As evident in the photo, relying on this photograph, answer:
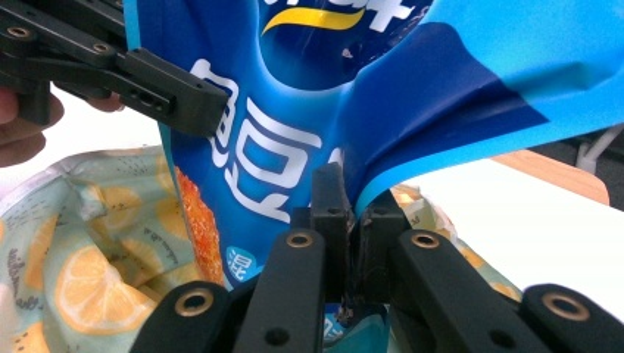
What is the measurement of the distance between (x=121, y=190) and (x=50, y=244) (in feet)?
0.145

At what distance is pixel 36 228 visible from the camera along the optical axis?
14.2 centimetres

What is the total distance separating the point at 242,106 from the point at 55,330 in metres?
0.120

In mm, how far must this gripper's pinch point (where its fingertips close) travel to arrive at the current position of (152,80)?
82

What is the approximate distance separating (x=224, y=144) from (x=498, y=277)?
188 millimetres

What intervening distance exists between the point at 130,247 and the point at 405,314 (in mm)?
203

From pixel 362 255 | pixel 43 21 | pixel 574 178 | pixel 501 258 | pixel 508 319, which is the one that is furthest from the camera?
pixel 574 178

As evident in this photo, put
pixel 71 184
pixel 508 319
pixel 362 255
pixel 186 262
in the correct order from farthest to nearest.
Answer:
pixel 186 262 → pixel 71 184 → pixel 362 255 → pixel 508 319

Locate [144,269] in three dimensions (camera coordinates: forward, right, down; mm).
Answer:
(219, -114, 64)

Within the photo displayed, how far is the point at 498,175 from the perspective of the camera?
1.111ft

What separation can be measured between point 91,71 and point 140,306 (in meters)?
0.098

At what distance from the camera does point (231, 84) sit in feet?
0.402

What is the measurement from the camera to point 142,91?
0.120 m

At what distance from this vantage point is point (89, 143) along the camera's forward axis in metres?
0.322

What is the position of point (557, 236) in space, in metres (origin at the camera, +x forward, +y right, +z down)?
(0.282, 0.218, 0.053)

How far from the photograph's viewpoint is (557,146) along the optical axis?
1.488 m

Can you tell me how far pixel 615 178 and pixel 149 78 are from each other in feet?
5.989

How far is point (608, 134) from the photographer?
1298mm

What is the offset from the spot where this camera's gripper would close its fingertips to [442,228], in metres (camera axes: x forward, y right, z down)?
(0.086, 0.072, 0.026)

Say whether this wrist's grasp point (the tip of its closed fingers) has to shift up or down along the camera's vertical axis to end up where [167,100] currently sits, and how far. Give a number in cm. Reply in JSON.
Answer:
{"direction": "up", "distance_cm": 3.5}

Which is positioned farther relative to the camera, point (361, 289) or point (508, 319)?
point (361, 289)

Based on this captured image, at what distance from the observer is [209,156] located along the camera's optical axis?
136mm

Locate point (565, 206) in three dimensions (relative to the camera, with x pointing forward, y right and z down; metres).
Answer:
(0.310, 0.248, 0.030)

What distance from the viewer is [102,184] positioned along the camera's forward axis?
17.7 centimetres

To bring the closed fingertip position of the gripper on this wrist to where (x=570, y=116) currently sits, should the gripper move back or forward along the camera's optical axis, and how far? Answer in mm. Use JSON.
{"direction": "back", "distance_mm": 59}

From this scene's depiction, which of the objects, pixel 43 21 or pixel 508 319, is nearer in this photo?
pixel 508 319

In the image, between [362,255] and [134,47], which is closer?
[362,255]
